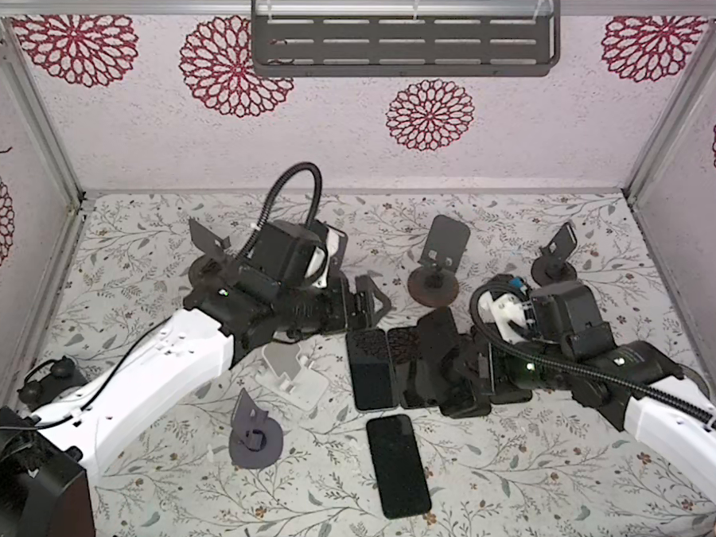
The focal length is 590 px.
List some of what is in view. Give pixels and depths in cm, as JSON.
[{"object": "black stand", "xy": [565, 239], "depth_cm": 103.5}, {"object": "grey round stand front", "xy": [256, 438], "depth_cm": 84.9}]
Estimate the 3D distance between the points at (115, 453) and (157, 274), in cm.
65.7
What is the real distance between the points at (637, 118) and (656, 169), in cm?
12.8
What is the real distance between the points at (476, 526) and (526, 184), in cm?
73.3
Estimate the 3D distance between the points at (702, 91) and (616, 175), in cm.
23.8
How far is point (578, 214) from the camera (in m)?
1.212
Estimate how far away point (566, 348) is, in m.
0.623
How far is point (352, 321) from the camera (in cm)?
72.0
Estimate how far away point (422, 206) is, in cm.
122.6
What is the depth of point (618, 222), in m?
1.198
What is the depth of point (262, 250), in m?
0.631
